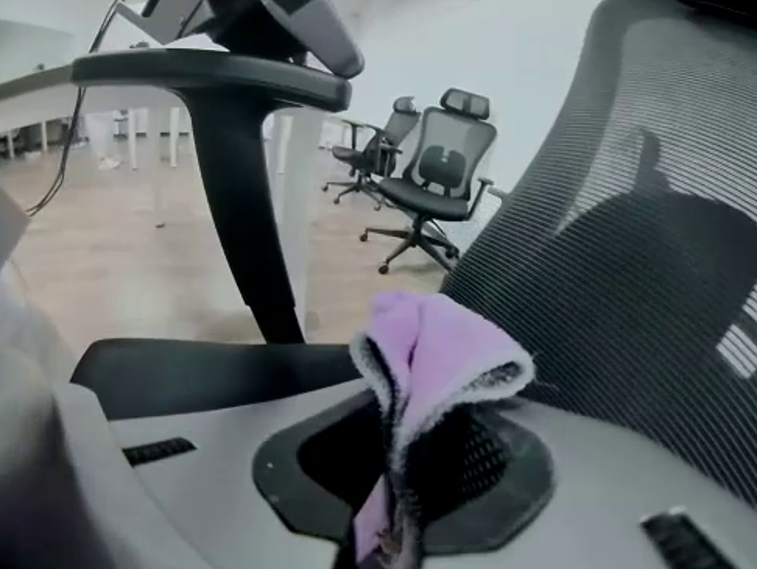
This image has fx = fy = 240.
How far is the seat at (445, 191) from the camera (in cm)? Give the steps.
Real span ≈ 54.8 cm
Opposite edges: (404, 171), (477, 206)
Apparent span = √((477 − 404)² + (206 − 171)²) = 81 px
Distance from the camera = focal length × real span ÷ apparent span = 240 × 54.8 ÷ 81 = 162.4 cm
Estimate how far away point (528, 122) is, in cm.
118.5
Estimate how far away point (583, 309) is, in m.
0.146
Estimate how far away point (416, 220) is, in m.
1.365
